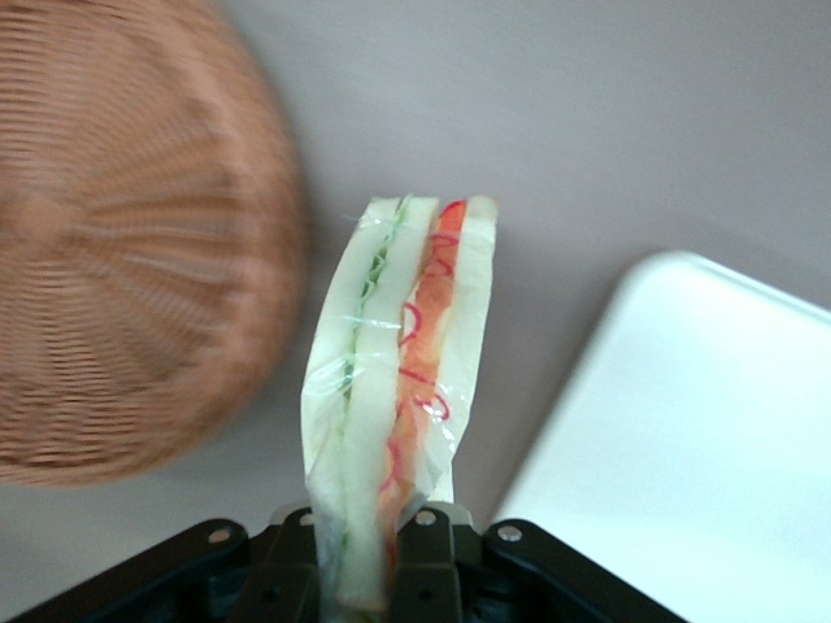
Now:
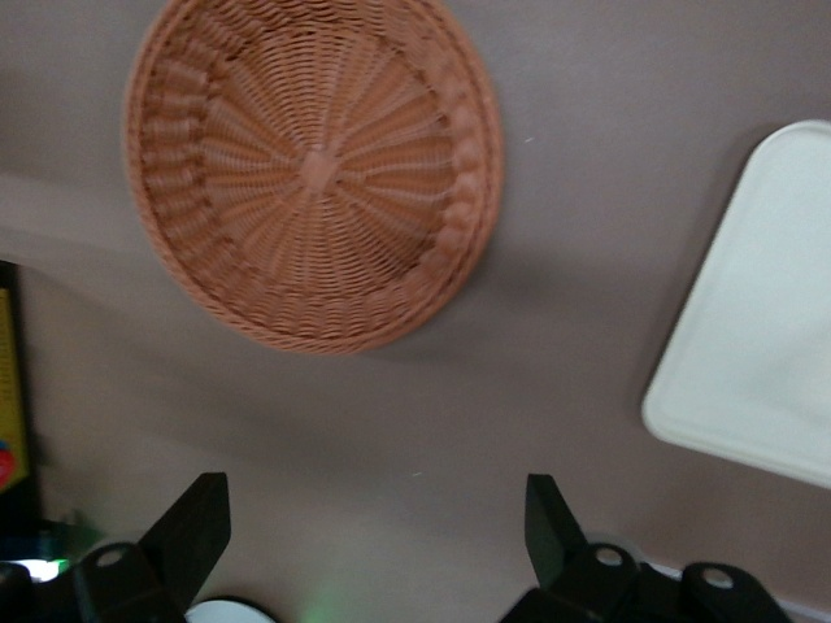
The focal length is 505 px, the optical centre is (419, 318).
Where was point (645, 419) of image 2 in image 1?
hidden
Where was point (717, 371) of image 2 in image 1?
[570, 529]
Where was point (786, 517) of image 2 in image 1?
out of view
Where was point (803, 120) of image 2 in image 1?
[693, 253]
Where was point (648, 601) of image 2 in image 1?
on the gripper
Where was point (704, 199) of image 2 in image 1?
[574, 329]
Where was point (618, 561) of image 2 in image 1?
on the gripper
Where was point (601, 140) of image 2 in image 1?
hidden
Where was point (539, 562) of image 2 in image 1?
on the gripper
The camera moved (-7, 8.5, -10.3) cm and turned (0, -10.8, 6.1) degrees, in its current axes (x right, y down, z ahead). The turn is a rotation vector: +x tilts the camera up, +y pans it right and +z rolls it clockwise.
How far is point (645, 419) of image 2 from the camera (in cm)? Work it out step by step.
Same point in image 1: hidden, so can't triangulate
Depth ≈ 43.8 cm
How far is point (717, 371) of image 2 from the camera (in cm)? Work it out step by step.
Same point in image 1: (570, 529)
Lens distortion: small
With the camera's turn undone = (570, 529) rotated by (0, 10.8, -6.1) degrees = (706, 523)
Disparity in y = 523 - 371 = 152 px
Pixels from centre = 523 - 318 = 205 px
Depth = (focal length · move down - pixels from centre · move ahead) / disparity = (505 · 8.5 - 205 · (-10.3)) / 152 = (4292.5 - (-2111.5)) / 152 = 6404 / 152 = 42.1 cm
